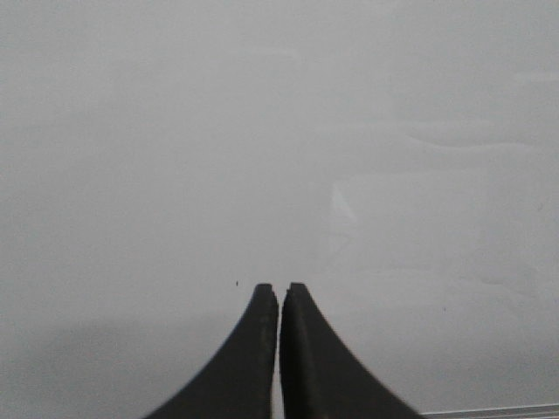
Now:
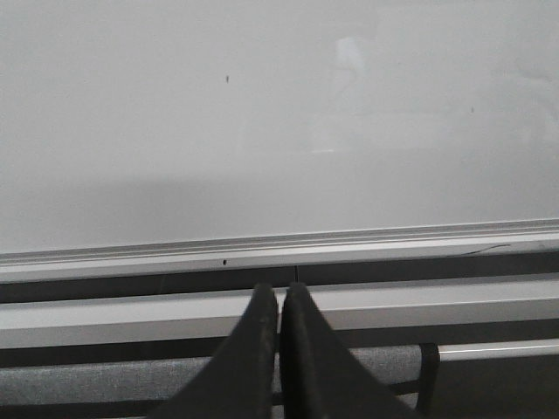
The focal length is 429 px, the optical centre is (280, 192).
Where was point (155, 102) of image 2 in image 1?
[169, 302]
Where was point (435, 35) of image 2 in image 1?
[403, 253]
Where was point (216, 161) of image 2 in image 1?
hidden
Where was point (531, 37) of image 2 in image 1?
[481, 256]
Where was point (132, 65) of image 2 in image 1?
[153, 273]
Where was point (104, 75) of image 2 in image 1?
[129, 281]
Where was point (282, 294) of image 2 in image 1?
on the gripper
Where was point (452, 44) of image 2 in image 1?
[417, 260]
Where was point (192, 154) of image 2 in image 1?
[197, 347]
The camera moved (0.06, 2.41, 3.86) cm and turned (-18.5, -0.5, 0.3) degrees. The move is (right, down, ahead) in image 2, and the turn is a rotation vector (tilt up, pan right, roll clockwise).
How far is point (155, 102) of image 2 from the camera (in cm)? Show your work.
Same point in image 1: (169, 302)
Lens distortion: small
Corrected for the turn = (169, 302) rotated by (18.5, 0.5, -0.3) degrees = (176, 162)
Shift in y = 162 − 102 = 60 px
Pixels from centre = 162 − 192 = -30 px
Depth = (focal length × move down − pixels from centre × move ahead) / shift = (429 × 2.41 − (-30) × 3.86) / 60 = (1033.89 − (-115.8)) / 60 = 1149.69 / 60 = 19.2 cm
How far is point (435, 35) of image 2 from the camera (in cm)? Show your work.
Same point in image 1: (403, 253)
Lens distortion: small
Corrected for the turn = (403, 253) rotated by (18.5, 0.5, -0.3) degrees = (408, 113)
Shift in y = 113 − 35 = 78 px
Pixels from centre = 113 − 192 = -79 px
Depth = (focal length × move down − pixels from centre × move ahead) / shift = (429 × 2.41 − (-79) × 3.86) / 78 = (1033.89 − (-304.94)) / 78 = 1338.83 / 78 = 17.2 cm
